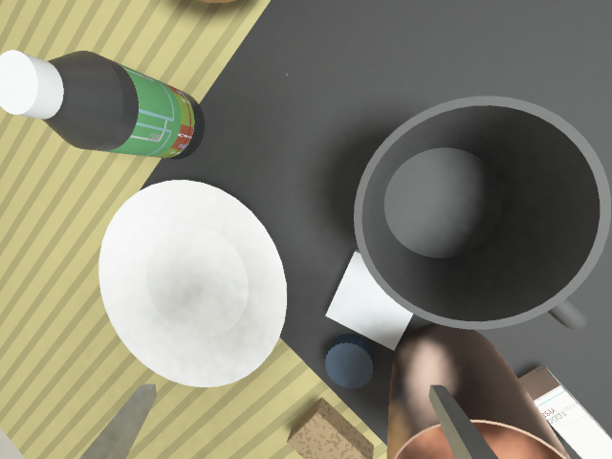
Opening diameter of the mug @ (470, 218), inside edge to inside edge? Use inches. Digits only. 3.6
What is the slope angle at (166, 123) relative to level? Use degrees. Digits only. 90
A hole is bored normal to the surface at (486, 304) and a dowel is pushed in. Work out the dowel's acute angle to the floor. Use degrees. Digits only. 1
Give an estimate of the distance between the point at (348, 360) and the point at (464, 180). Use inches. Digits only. 6.2
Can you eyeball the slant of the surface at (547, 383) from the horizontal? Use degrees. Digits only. 90
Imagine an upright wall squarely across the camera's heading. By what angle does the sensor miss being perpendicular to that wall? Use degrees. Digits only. 17
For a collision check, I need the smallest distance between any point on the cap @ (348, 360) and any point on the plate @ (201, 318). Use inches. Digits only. 1.5
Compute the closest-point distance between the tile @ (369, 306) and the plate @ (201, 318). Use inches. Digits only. 1.2
